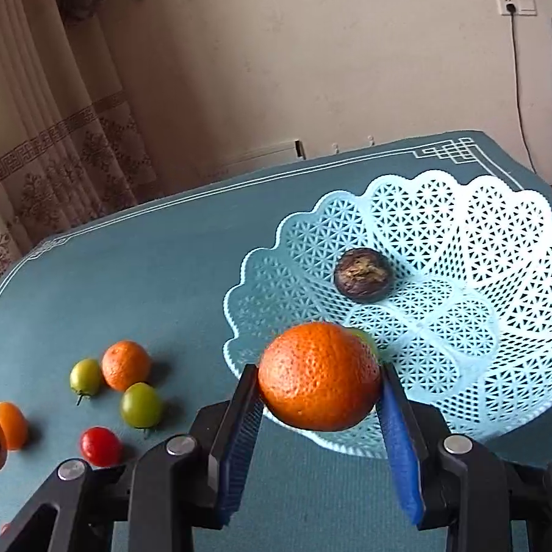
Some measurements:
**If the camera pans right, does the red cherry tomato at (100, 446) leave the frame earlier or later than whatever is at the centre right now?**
earlier

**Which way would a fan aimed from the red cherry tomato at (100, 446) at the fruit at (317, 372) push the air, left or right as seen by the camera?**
right

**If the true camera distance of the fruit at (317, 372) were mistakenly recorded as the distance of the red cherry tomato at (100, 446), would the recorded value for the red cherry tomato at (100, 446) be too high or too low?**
too low

